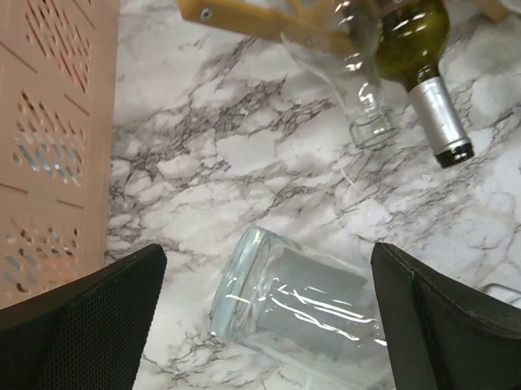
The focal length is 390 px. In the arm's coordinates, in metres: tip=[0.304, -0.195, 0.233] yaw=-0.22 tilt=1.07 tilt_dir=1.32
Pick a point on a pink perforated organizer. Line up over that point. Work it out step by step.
Pink perforated organizer: at (14, 43)
Spot straight below the gripper: (264, 267)
Error right in the image ≈ -0.152 m
Error up in the image ≈ 0.128 m
Image right, in the arm's axes = (cos(yaw), sin(yaw)) = (cos(-0.22), sin(-0.22)) = (0.976, -0.218)
Image up, in the arm's axes = (-sin(yaw), cos(yaw)) = (0.218, 0.976)
Move = error right × image right + error up × image up = -0.152 × (0.976, -0.218) + 0.128 × (0.218, 0.976) = (-0.120, 0.158) m
New position = tip + move = (0.304, -0.195) + (-0.120, 0.158) = (0.184, -0.037) m
Length of the move = √((-0.120)² + 0.158²) = 0.198 m
Lined up to begin with (within 0.02 m)? 0.198 ≥ 0.02, so no
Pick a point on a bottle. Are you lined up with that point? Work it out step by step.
Bottle: at (414, 31)
Spot straight below the gripper: (264, 267)
Error right in the image ≈ 0.112 m
Error up in the image ≈ 0.174 m
Image right, in the arm's axes = (cos(yaw), sin(yaw)) = (cos(-0.22), sin(-0.22)) = (0.976, -0.218)
Image up, in the arm's axes = (-sin(yaw), cos(yaw)) = (0.218, 0.976)
Move = error right × image right + error up × image up = 0.112 × (0.976, -0.218) + 0.174 × (0.218, 0.976) = (0.147, 0.145) m
New position = tip + move = (0.304, -0.195) + (0.147, 0.145) = (0.451, -0.050) m
Length of the move = √(0.147² + 0.145²) = 0.206 m
Lined up (within 0.02 m)? 0.206 ≥ 0.02, so no
